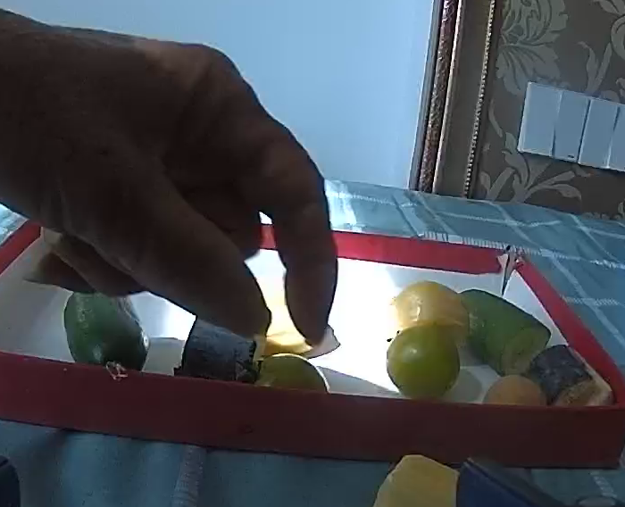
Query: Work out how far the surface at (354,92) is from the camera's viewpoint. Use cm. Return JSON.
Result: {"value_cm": 81.5}
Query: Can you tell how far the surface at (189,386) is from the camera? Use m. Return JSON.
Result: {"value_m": 0.239}
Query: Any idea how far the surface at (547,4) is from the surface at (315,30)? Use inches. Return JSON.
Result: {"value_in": 11.6}
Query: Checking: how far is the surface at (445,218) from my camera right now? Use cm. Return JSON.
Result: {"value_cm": 64.7}
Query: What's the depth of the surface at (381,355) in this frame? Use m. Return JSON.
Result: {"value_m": 0.345}
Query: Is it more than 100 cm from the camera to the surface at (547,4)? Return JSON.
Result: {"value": false}
